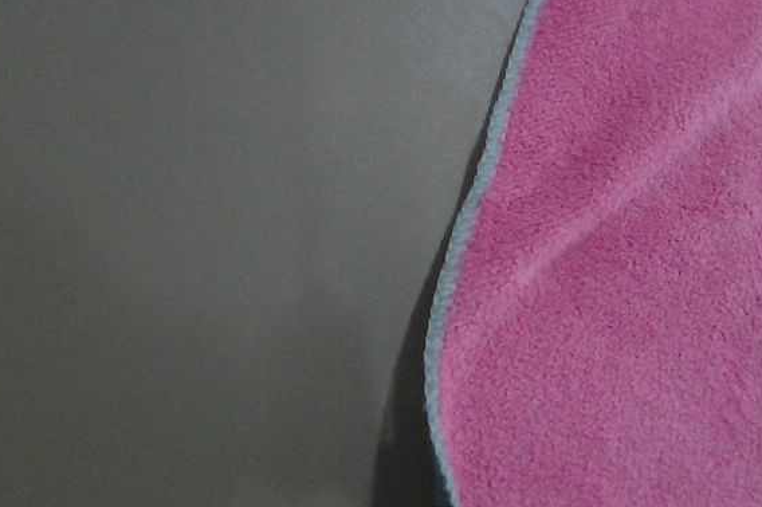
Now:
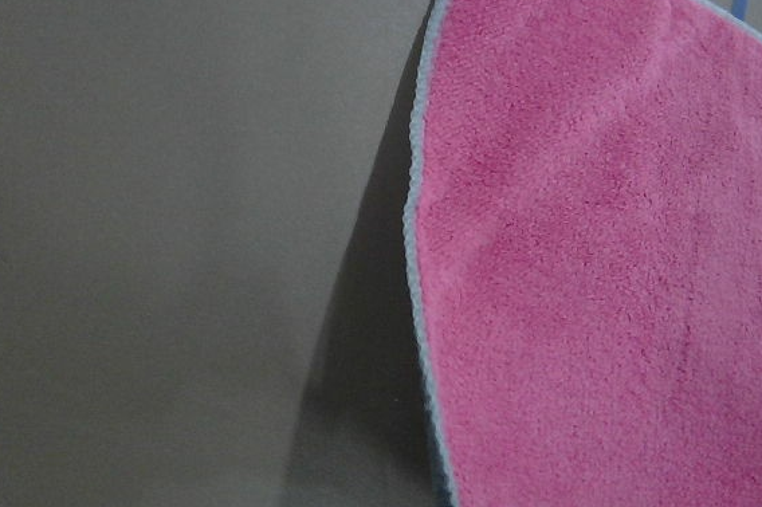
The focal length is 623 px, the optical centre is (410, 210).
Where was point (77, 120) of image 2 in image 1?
[151, 147]
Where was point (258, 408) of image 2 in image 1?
[340, 468]
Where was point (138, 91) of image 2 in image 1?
[216, 116]
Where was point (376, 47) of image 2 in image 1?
[463, 67]
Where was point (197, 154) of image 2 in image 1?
[277, 185]
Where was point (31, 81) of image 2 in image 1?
[103, 105]
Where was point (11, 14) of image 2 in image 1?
[83, 32]
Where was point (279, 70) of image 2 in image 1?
[363, 92]
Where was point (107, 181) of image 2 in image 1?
[182, 215]
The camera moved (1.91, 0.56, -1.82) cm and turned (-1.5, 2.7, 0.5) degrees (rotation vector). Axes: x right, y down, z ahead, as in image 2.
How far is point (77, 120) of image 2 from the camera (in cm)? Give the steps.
Match in image 1: (151, 147)
Lens distortion: small
Without the rotation = (151, 147) rotated by (1.5, -2.7, -0.5) degrees = (114, 131)
Disparity in x = 114 - 77 = 37 px
Pixels from centre = 114 - 410 = -296 px
Depth = (focal length × move right - pixels from centre × move ahead) / disparity = (623 × 1.91 - (-296) × (-1.82)) / 37 = (1189.93 - 538.72) / 37 = 651.21 / 37 = 17.6 cm
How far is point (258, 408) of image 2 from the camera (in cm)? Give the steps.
Match in image 1: (340, 468)
Lens distortion: small
Without the rotation = (340, 468) rotated by (1.5, -2.7, -0.5) degrees = (313, 451)
Disparity in x = 313 - 258 = 55 px
Pixels from centre = 313 - 410 = -97 px
Depth = (focal length × move right - pixels from centre × move ahead) / disparity = (623 × 1.91 - (-97) × (-1.82)) / 55 = (1189.93 - 176.54) / 55 = 1013.39 / 55 = 18.4 cm
